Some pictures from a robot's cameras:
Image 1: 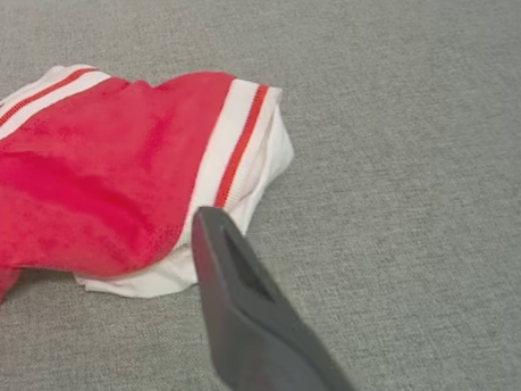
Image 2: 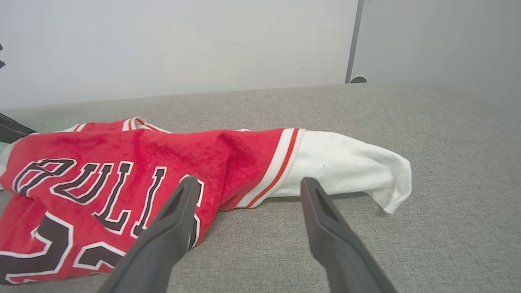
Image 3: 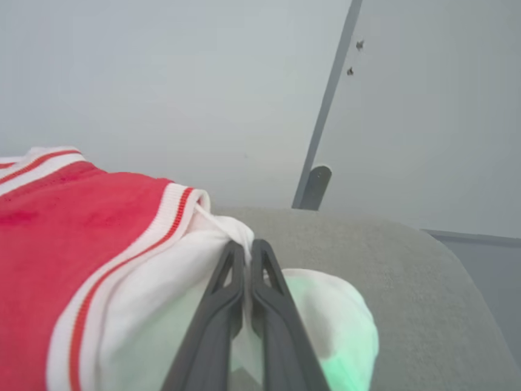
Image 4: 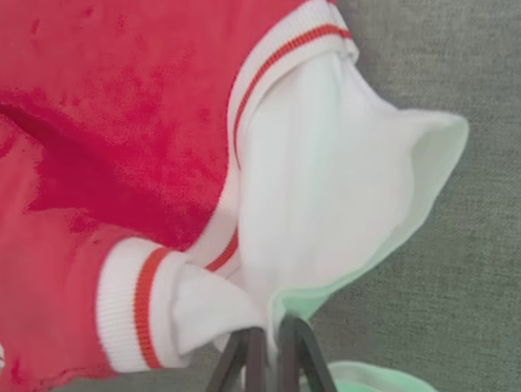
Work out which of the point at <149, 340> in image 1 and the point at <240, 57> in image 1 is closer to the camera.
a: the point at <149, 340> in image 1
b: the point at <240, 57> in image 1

a

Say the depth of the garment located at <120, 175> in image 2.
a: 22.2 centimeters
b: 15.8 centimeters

a

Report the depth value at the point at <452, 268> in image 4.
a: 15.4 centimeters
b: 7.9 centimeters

a

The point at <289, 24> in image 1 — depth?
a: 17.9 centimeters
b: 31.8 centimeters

b

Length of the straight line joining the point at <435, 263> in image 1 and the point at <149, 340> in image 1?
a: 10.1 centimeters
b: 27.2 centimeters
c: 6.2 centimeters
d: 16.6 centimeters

a

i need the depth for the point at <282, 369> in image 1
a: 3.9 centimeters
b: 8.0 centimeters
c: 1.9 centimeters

b

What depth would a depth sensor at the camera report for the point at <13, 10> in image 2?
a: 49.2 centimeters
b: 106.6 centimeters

a

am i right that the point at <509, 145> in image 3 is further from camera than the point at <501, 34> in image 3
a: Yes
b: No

a

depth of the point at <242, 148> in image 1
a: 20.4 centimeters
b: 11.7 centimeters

a

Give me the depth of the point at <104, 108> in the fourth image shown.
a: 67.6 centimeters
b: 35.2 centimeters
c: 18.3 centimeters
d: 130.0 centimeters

c

